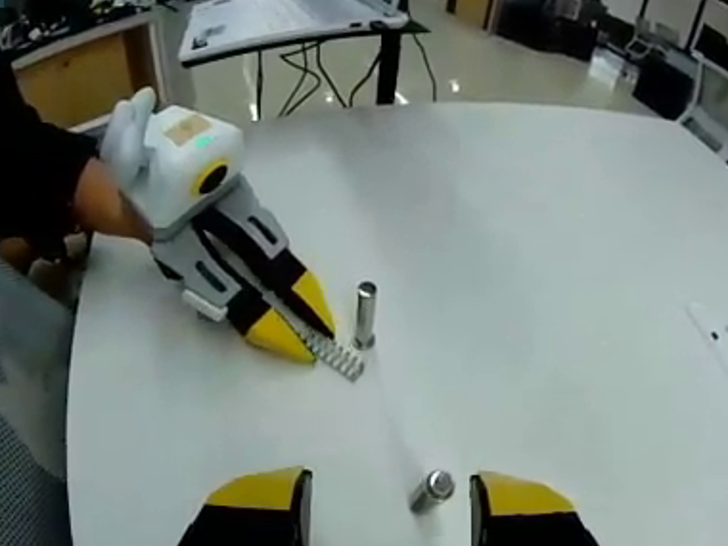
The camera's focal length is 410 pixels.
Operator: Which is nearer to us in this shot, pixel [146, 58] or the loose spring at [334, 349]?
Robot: loose spring at [334, 349]
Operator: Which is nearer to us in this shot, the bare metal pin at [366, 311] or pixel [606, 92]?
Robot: bare metal pin at [366, 311]
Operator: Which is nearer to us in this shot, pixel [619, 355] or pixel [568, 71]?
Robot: pixel [619, 355]
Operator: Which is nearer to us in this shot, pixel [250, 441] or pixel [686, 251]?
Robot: pixel [250, 441]
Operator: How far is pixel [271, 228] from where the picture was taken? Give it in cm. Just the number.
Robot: 27.8
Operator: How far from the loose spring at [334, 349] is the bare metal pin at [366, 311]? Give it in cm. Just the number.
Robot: 4.4
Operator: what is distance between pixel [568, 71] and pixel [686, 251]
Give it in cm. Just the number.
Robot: 426.4
